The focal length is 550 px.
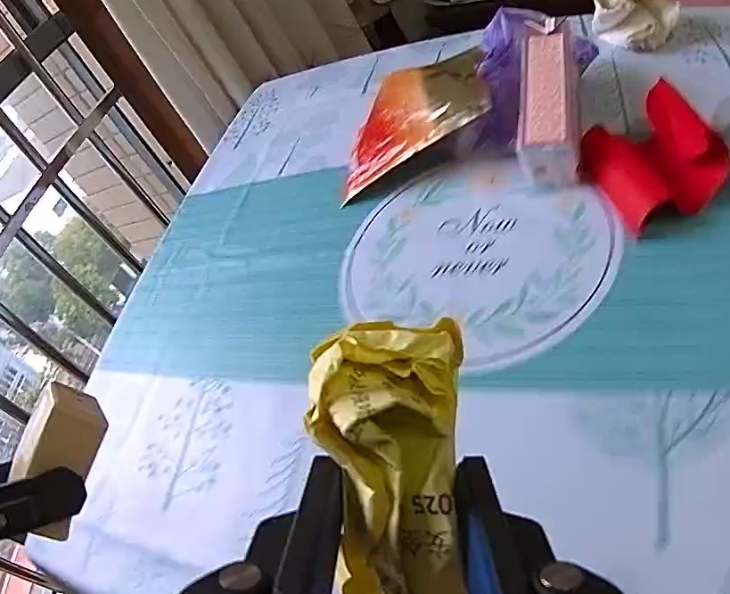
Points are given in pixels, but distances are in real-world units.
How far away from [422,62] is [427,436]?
54.4 cm

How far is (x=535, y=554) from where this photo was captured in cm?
7.9

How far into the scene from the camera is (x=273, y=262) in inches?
17.53

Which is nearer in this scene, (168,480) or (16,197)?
(168,480)

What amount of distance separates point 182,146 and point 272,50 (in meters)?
0.258

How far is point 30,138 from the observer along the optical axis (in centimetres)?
72.9

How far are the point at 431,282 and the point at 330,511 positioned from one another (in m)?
0.277

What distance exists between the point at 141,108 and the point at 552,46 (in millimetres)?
802

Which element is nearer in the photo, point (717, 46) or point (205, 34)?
point (717, 46)

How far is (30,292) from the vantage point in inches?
28.96

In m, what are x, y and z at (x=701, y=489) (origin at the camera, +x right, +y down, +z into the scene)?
(0.158, 0.089, 0.211)

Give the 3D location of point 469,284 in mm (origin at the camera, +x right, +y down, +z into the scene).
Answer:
(67, -9, 347)

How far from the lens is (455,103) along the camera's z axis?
0.395 metres

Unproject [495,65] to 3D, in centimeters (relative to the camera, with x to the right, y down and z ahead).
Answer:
(10.3, -18.9, 40.8)

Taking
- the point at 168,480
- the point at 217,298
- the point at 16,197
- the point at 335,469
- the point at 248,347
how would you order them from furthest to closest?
the point at 16,197
the point at 217,298
the point at 248,347
the point at 168,480
the point at 335,469

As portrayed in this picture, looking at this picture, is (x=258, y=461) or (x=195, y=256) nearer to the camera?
(x=258, y=461)

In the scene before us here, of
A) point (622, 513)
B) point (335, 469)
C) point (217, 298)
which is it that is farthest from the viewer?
point (217, 298)

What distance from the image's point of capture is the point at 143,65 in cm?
83.4

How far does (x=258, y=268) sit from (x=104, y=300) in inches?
21.94

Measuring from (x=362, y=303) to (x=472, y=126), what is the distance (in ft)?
0.520

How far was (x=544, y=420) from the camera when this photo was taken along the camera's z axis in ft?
0.886

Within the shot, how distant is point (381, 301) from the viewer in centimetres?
37.0

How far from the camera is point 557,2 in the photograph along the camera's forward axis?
93.9 centimetres
